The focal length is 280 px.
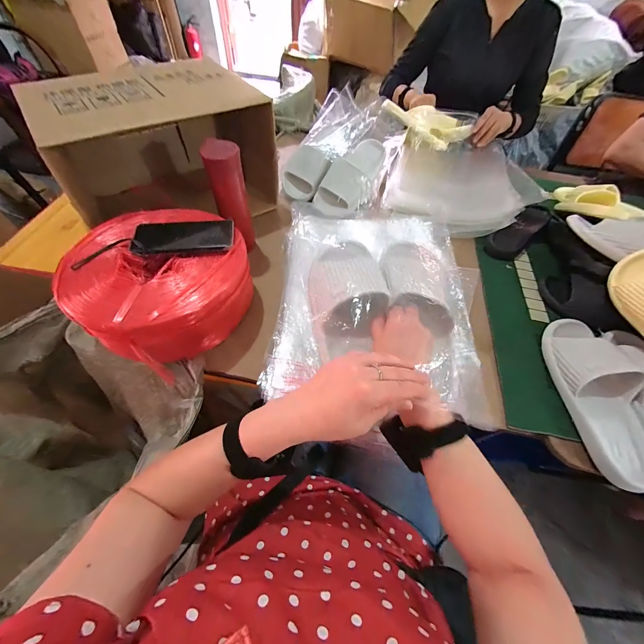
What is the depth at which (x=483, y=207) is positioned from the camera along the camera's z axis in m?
0.75

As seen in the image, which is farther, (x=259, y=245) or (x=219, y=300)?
(x=259, y=245)

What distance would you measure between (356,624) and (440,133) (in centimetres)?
108.6

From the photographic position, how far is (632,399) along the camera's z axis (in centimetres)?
48.5

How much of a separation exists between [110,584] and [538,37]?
5.192 ft

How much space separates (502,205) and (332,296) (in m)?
0.65

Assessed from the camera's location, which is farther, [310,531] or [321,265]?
[321,265]

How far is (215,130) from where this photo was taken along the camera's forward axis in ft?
2.63

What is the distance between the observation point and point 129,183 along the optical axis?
75.3 centimetres

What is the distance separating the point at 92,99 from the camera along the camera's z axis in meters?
0.53

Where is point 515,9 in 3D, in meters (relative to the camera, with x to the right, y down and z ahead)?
(0.586, -0.944, 0.853)

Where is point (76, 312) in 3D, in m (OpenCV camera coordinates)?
(-0.364, -0.014, 0.418)

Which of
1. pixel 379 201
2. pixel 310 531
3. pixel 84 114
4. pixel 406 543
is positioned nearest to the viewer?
pixel 310 531

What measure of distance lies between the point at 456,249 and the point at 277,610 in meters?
0.77

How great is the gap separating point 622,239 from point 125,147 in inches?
43.62

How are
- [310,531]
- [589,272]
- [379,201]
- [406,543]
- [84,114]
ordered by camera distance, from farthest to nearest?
[379,201] → [589,272] → [84,114] → [406,543] → [310,531]

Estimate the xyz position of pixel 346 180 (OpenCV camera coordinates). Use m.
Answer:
(0.065, -0.376, 0.748)

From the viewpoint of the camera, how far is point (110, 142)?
2.076 feet

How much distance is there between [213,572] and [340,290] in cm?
32.1

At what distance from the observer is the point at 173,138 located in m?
0.76

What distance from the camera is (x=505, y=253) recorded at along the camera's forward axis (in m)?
0.72

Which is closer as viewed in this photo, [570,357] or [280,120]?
[570,357]

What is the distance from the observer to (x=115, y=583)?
22.4cm
